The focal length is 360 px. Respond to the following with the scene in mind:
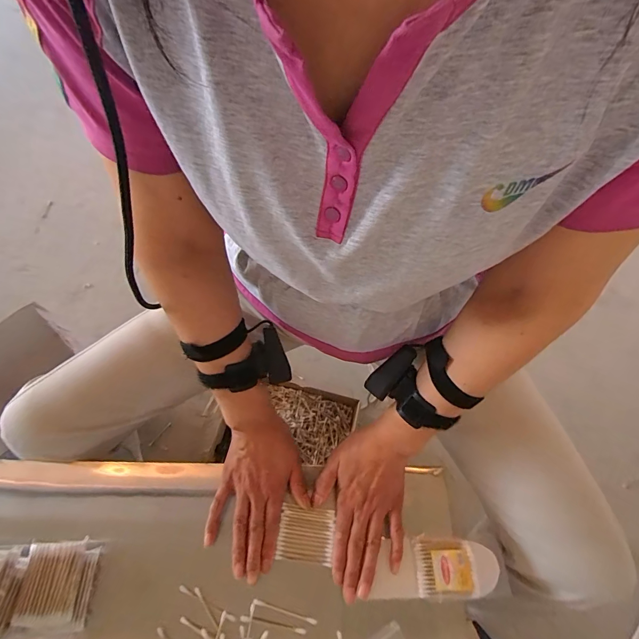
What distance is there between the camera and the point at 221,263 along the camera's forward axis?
379 millimetres

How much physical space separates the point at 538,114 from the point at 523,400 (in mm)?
416

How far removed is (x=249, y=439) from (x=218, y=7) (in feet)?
1.334

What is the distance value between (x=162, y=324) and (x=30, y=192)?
123.3 centimetres

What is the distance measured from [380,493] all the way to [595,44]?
44.0 centimetres

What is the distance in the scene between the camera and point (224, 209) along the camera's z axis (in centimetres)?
24.6

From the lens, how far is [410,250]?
231 mm

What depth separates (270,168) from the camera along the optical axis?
0.204 metres

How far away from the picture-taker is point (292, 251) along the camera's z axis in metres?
0.255

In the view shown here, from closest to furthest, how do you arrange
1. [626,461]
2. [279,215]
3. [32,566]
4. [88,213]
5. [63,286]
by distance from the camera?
[279,215], [32,566], [626,461], [63,286], [88,213]

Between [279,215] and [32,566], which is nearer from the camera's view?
[279,215]

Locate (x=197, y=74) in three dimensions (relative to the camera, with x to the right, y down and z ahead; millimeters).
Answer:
(-61, -122, 180)

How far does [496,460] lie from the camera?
1.576ft

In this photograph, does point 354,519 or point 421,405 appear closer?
point 421,405

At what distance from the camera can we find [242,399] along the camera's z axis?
0.428m

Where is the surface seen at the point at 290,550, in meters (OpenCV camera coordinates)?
(-0.035, 0.276, 0.438)

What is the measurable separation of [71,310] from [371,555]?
42.27 inches

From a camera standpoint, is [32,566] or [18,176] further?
[18,176]

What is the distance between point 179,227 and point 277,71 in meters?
0.176

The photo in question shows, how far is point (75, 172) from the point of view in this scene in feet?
4.463

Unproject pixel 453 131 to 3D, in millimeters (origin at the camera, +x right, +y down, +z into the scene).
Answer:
(64, -89, 172)

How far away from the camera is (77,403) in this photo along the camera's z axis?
0.455m

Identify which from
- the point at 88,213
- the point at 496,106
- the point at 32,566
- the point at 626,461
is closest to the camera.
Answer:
the point at 496,106
